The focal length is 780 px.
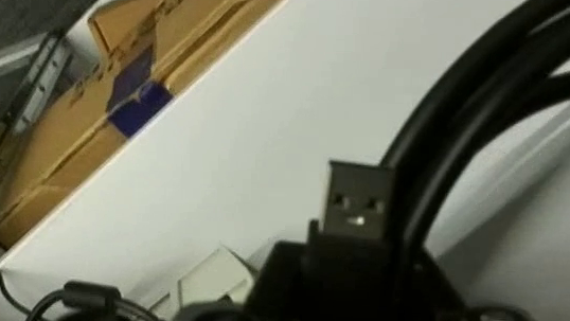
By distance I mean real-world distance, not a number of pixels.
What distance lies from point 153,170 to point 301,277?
348mm

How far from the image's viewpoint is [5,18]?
4.727 ft

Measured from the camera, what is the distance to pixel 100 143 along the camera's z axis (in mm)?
593

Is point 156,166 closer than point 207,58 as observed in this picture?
Yes

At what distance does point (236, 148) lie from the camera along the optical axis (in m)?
0.49

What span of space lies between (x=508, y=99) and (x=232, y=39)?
16.97 inches

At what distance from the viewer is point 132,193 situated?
49.4cm

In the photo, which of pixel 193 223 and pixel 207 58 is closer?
pixel 193 223

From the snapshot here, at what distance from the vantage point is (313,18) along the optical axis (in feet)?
1.57

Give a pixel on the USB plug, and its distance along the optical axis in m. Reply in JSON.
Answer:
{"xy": [356, 203], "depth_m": 0.159}

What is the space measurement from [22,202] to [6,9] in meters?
0.94

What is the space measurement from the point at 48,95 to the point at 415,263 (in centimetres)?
92.0

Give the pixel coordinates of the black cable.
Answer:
[440,146]

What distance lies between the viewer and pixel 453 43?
1.615 ft

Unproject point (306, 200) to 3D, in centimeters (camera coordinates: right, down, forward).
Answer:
(1.4, 2.7, 51.2)

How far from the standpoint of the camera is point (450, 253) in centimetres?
19.3

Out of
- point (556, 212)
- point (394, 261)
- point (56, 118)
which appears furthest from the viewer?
point (56, 118)

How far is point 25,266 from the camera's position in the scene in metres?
0.50

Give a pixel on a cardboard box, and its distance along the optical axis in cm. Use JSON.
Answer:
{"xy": [210, 13], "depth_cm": 59.5}

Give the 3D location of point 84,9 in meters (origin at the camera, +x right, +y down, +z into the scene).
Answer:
(-0.375, -0.281, 1.459)
